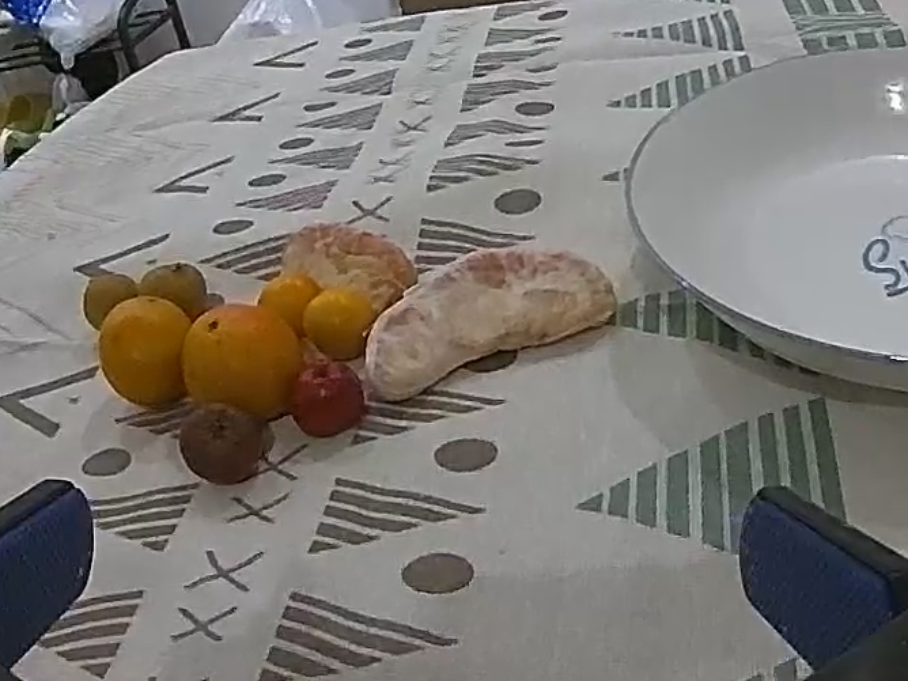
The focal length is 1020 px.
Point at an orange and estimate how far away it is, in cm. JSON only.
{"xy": [242, 354], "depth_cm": 32.7}
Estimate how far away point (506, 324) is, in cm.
33.9
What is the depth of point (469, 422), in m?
0.32
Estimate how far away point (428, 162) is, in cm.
45.7
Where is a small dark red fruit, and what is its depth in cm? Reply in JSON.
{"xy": [325, 390], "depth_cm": 32.0}
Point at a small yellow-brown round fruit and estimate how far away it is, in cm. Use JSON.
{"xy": [340, 316], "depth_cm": 35.2}
